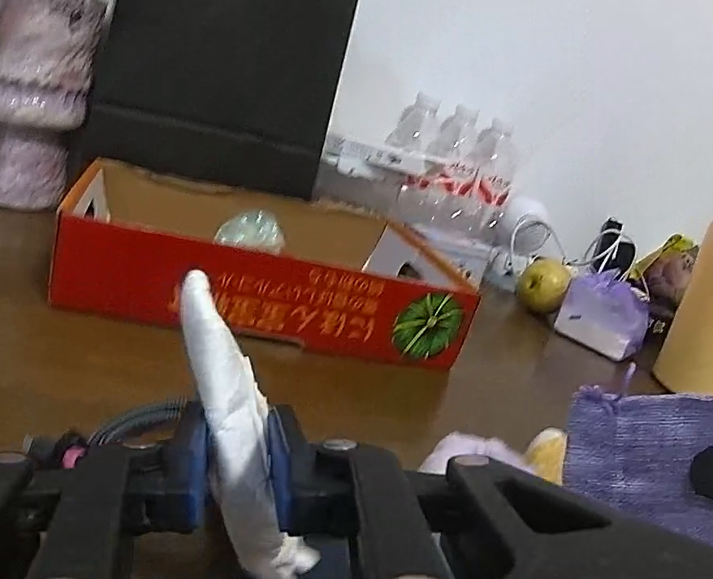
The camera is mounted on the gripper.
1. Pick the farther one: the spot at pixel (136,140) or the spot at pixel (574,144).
The spot at pixel (574,144)
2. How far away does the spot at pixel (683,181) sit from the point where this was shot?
Approx. 100.9 cm
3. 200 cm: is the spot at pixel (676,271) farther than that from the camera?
No
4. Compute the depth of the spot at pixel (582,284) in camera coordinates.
Approx. 69.6 cm
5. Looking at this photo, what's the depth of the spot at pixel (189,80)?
Approx. 59.0 cm
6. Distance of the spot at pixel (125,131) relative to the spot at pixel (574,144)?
Approx. 67.2 cm
